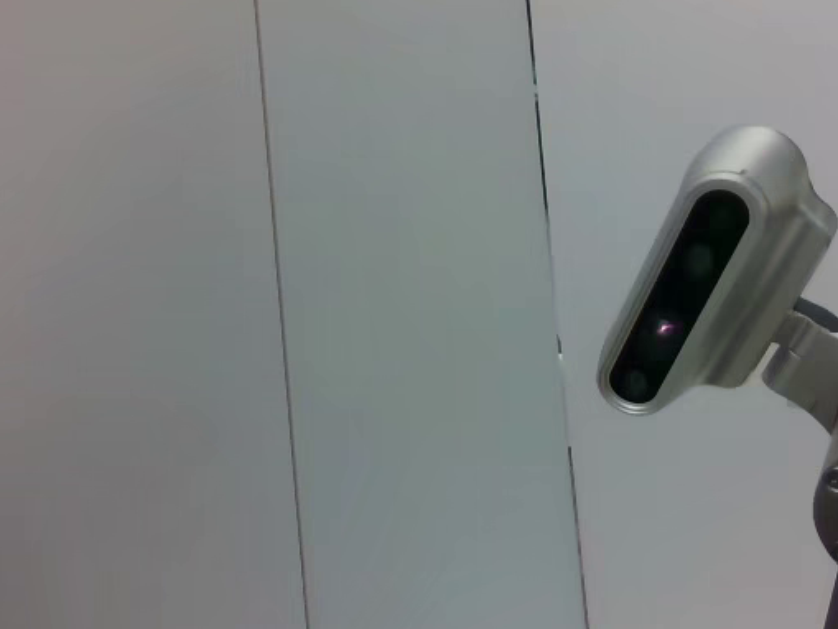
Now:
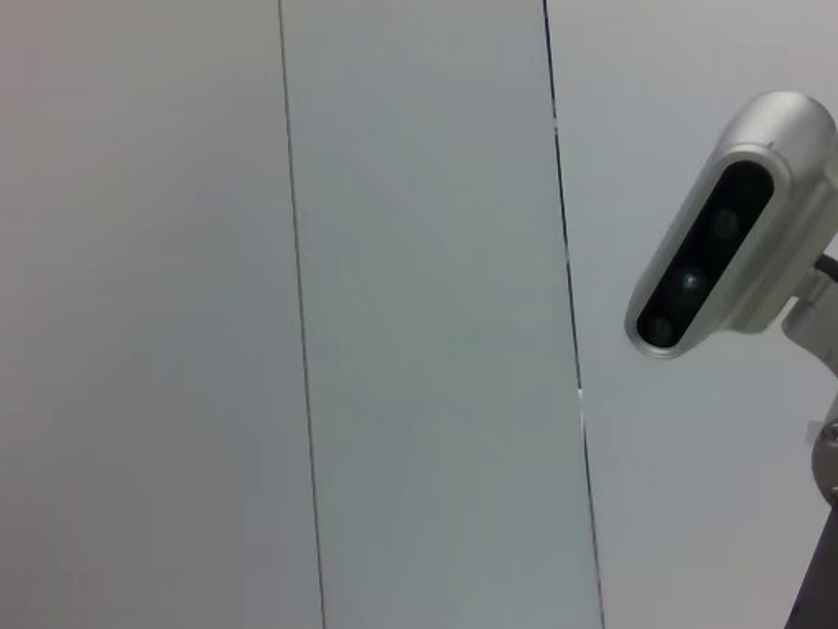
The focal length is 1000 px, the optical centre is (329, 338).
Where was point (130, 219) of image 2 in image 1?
[100, 182]
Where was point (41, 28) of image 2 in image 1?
out of view
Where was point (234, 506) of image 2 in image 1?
[213, 479]
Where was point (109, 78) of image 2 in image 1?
[75, 32]
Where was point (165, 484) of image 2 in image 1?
[141, 458]
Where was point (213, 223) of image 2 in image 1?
[187, 186]
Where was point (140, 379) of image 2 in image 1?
[113, 349]
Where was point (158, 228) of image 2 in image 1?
[130, 191]
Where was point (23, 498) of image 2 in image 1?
out of view
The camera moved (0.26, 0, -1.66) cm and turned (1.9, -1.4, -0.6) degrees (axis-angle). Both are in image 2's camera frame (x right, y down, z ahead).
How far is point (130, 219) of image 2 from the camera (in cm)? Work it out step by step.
Match in image 1: (100, 182)
Lens distortion: small
Corrected for the turn = (100, 182) rotated by (-1.9, 1.4, 0.6) degrees = (128, 214)
Shift in y = 214 − 219 = -5 px, too small to triangulate
Estimated depth ≈ 46.5 cm
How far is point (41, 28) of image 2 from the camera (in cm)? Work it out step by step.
Match in image 1: out of view, so can't triangulate
Estimated depth ≈ 43.4 cm
